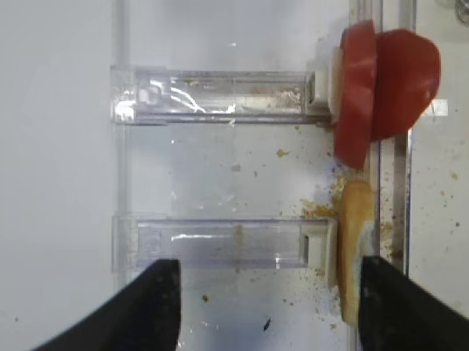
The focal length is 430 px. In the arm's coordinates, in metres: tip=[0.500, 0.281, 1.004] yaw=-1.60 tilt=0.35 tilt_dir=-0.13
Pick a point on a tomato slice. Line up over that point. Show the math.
Tomato slice: at (409, 60)
Spot straight below the gripper: (257, 223)
Error right in the picture ≈ 0.080 m
Error up in the picture ≈ 0.094 m
Picture right, in the arm's axes = (cos(yaw), sin(yaw)) = (cos(-1.60), sin(-1.60)) = (-0.029, -1.000)
Picture up, in the arm's axes = (-sin(yaw), cos(yaw)) = (1.000, -0.029)
Move = error right * picture right + error up * picture up = 0.080 * (-0.029, -1.000) + 0.094 * (1.000, -0.029) = (0.092, -0.083) m
Goal = tip + move = (0.500, 0.281) + (0.092, -0.083) = (0.592, 0.198) m
Length of the move = sqrt(0.092^2 + (-0.083)^2) = 0.124 m
Lined up to begin with (within 0.02 m)? 0.124 >= 0.02, so no
